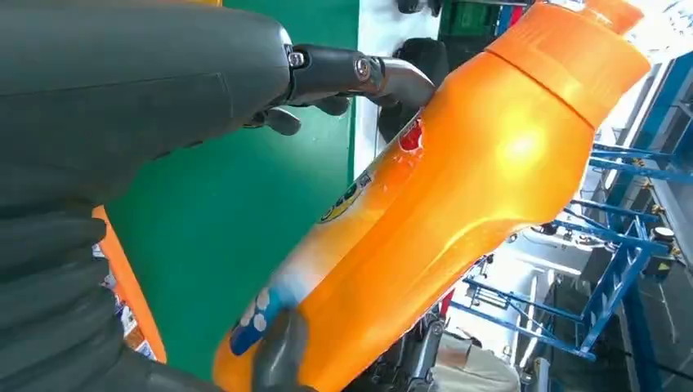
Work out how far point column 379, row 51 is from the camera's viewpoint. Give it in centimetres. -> 75.4 cm.
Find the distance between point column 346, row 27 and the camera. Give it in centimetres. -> Roughly 59.7 cm.
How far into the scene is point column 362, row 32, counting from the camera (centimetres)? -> 66.2 cm, roughly.
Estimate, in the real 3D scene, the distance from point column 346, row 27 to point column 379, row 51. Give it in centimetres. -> About 17.4 cm apart.
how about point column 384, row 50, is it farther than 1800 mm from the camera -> No
